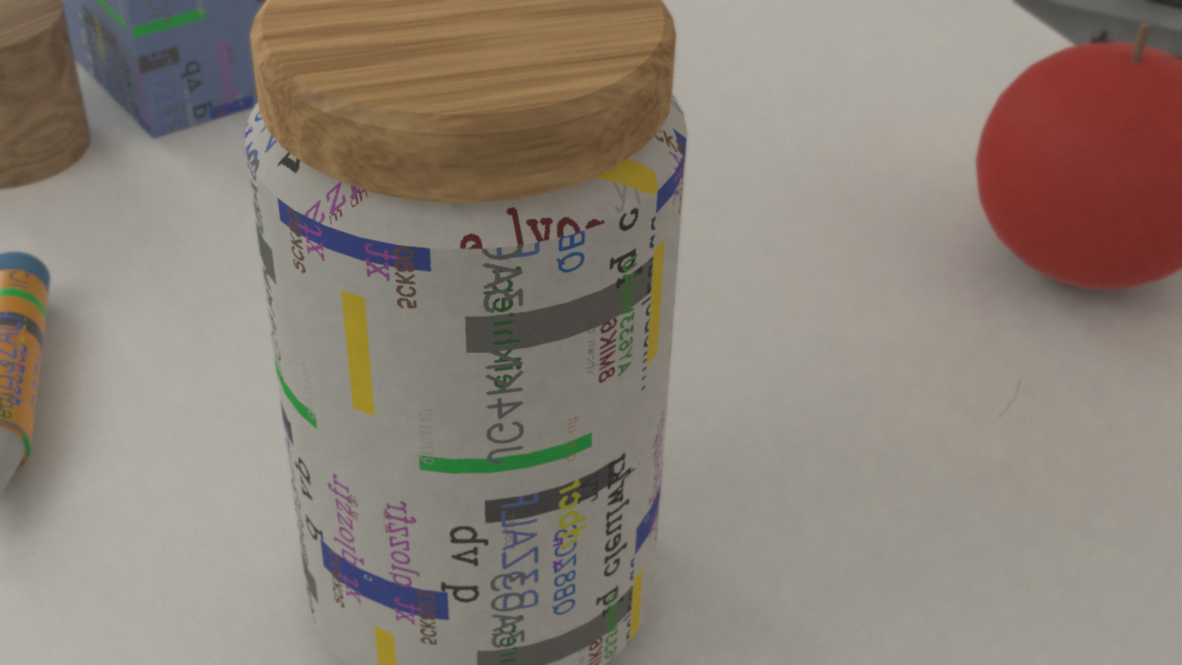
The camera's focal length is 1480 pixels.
Operator: So how far is the point at [6, 427] from the jar at [471, 315] in centimeters?
Robot: About 15.8 centimeters.
Operator: So how far is the point at [572, 115] from the point at [46, 7] in centimeters?
Robot: About 27.5 centimeters.
Operator: So how far is the point at [562, 438] from the point at [272, 485] in centimeters?
Robot: About 11.8 centimeters.
Operator: So how far is the point at [10, 92] from the point at [553, 508] in centimeters?
Robot: About 24.8 centimeters.
Operator: Tell me the distance from the viewpoint to the jar at [471, 315]. Answer in centimeters.
Robot: About 22.8 centimeters.
Operator: The point at [562, 438] and the point at [272, 485]: which is further from the camera?
Robot: The point at [272, 485].
Operator: Depth estimate for the point at [10, 92], please. Answer in centimeters.
Robot: About 42.2 centimeters.
